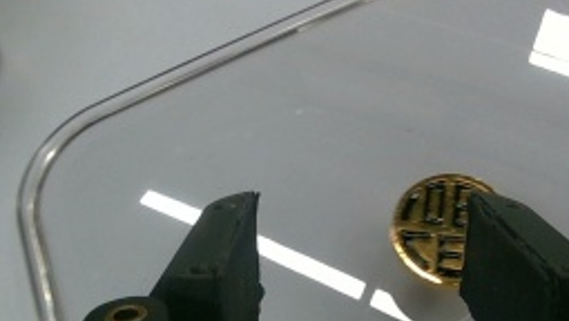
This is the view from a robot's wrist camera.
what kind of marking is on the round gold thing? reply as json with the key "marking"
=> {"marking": "raised gold lines forming a character-like design against dark gaps"}
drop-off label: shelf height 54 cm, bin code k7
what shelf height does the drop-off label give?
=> the label gives a shelf height of 54 cm.
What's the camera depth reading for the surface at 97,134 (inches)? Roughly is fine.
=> 8
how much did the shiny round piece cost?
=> i can't tell its price from a photo.
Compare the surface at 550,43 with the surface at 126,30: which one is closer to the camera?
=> surface at 550,43
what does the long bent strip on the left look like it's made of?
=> it looks like clear plastic or shiny metal, though it's hard to be sure which.
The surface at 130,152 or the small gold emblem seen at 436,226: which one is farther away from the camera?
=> surface at 130,152
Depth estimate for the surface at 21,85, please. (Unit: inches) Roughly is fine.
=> 9
